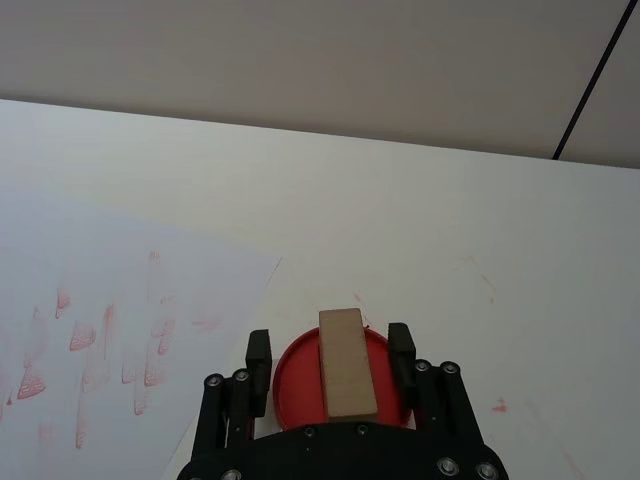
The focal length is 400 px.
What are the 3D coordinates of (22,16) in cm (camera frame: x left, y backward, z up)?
(25.3, -33.6, 19.2)

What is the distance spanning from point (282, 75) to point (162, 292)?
0.198 meters

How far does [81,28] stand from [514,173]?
0.375 metres

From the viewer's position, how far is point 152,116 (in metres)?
0.362

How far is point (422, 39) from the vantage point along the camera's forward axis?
278 millimetres

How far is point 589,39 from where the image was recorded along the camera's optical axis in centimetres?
25.6

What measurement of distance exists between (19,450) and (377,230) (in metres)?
0.219

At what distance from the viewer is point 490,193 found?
285 millimetres

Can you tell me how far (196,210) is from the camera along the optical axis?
27.7 centimetres

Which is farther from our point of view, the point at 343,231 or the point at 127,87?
the point at 127,87

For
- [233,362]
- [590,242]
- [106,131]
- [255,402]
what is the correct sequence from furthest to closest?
[106,131] > [590,242] > [233,362] > [255,402]

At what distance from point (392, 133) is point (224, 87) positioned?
0.150 m

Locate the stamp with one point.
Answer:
(347, 369)

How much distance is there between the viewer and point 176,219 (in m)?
0.271

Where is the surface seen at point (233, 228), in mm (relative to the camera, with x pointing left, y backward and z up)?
(57, -267, 8)

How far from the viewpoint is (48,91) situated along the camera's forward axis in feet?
1.260

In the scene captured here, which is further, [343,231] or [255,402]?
[343,231]

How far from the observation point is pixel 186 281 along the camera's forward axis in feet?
0.778
